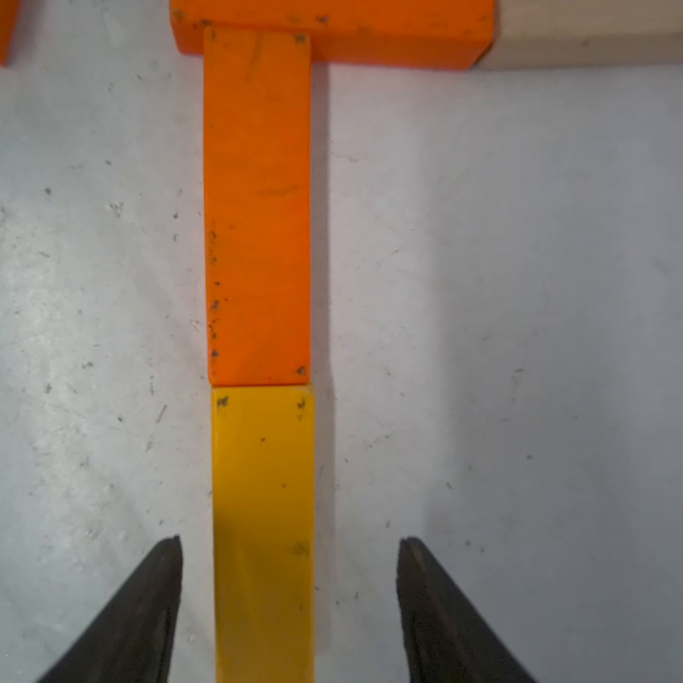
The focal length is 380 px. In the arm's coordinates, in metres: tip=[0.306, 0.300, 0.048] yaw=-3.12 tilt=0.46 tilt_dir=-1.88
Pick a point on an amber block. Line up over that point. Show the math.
Amber block: pixel (263, 519)
Spot straight below the gripper: (282, 530)
Gap right in the image ~ -0.005 m
Gap up in the image ~ 0.003 m
Image right, in the arm's axes = (cos(yaw), sin(yaw)) = (cos(-3.12), sin(-3.12)) = (-1.000, -0.022)
Image up, in the arm's axes = (-sin(yaw), cos(yaw)) = (0.022, -1.000)
Move = gap right * image right + gap up * image up = -0.005 * (-1.000, -0.022) + 0.003 * (0.022, -1.000) = (0.005, -0.003) m
Goal = tip + move = (0.306, 0.300) + (0.005, -0.003) = (0.311, 0.297) m
Length of the move = sqrt(0.005**2 + (-0.003)**2) = 0.006 m
Lined up before the move (within 0.02 m)? 0.006 < 0.02, so yes
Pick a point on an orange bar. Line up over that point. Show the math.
Orange bar: pixel (259, 201)
Spot straight below the gripper: (282, 530)
Gap right in the image ~ -0.007 m
Gap up in the image ~ 0.085 m
Image right, in the arm's axes = (cos(yaw), sin(yaw)) = (cos(-3.12), sin(-3.12)) = (-1.000, -0.022)
Image up, in the arm's axes = (-sin(yaw), cos(yaw)) = (0.022, -1.000)
Move = gap right * image right + gap up * image up = -0.007 * (-1.000, -0.022) + 0.085 * (0.022, -1.000) = (0.009, -0.085) m
Goal = tip + move = (0.306, 0.300) + (0.009, -0.085) = (0.315, 0.215) m
Length of the move = sqrt(0.009**2 + (-0.085)**2) = 0.085 m
Lined up before the move (within 0.02 m)? 0.085 >= 0.02, so no
